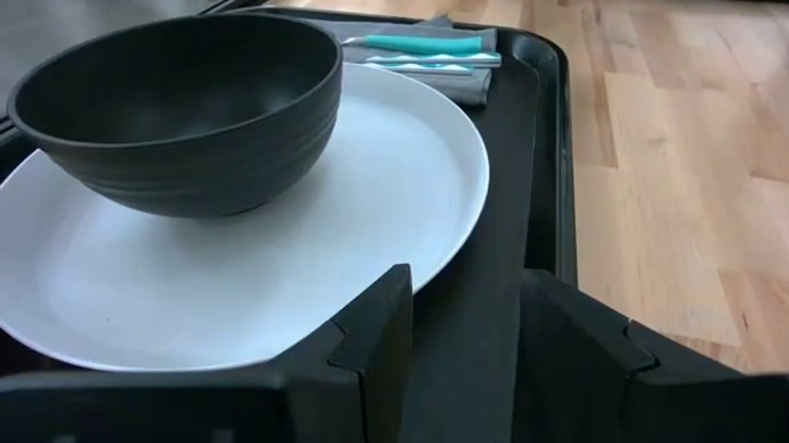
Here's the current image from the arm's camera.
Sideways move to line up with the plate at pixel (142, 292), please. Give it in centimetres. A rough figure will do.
left 13
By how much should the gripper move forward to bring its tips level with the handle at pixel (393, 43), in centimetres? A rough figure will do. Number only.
25
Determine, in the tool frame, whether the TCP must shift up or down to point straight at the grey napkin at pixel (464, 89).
up
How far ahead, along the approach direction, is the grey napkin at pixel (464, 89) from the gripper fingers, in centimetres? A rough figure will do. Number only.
19
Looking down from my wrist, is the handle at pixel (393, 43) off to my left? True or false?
True.
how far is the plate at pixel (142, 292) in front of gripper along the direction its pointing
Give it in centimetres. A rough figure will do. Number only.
6
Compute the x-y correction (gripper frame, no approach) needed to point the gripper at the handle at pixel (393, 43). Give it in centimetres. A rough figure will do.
left 4, then up 6
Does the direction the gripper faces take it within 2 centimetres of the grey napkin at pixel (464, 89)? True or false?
False.
